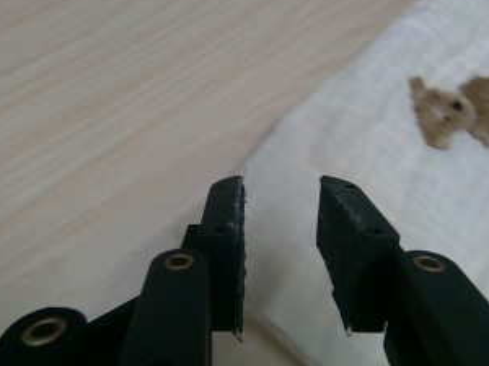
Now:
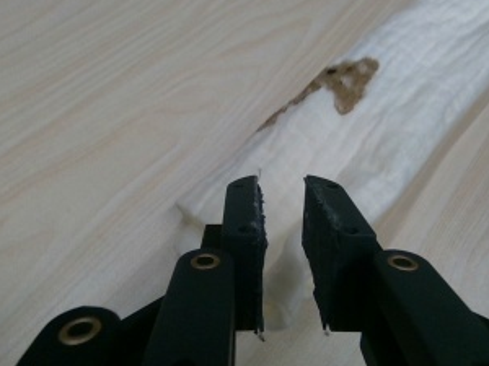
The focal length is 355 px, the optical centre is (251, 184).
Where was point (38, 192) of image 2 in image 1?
[103, 227]
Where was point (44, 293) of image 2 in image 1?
hidden
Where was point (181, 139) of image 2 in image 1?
[267, 172]
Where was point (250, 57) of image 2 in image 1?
[346, 76]
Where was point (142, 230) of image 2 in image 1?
hidden
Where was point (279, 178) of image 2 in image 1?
hidden
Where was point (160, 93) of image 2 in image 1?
[242, 114]
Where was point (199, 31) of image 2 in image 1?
[286, 42]
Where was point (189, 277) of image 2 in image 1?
on the gripper
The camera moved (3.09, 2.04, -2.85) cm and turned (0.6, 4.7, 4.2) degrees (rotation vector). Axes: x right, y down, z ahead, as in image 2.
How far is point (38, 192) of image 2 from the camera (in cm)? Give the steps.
Same point in image 1: (103, 227)
Lens distortion: small
With the camera's turn undone = (103, 227) rotated by (-0.6, -4.7, -4.2) degrees = (71, 245)
Parallax in y = 245 - 192 = 53 px
Pixels from centre = 245 - 184 = 61 px
Depth = (focal length * move down - pixels from centre * move ahead) / parallax = (355 * 2.04 - 61 * (-2.85)) / 53 = (724.2 - (-173.85)) / 53 = 898.05 / 53 = 16.9 cm
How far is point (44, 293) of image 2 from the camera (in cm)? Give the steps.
Same point in image 1: hidden, so can't triangulate
Estimated depth: about 14.8 cm
